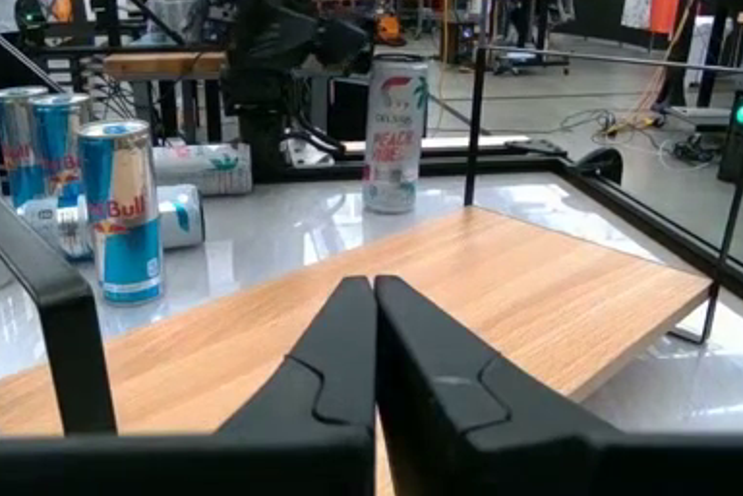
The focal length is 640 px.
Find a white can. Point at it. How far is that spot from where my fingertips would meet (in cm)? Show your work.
Where the fingertips would meet: at (370, 323), depth: about 10.9 cm
White can: at (180, 208), depth: about 56.4 cm
Forward = object depth - fingertip depth = 56.4 - 10.9 = 45.5 cm
Right of the fingertips: about -12.4 cm
Down from the fingertips: about -2.4 cm
Distance = sqrt(forward^2 + right^2 + down^2) = sqrt(45.5^2 + (-12.4)^2 + (-2.4)^2) = 47.2 cm
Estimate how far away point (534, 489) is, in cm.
5.3
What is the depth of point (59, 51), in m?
2.24
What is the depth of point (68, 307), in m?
0.12
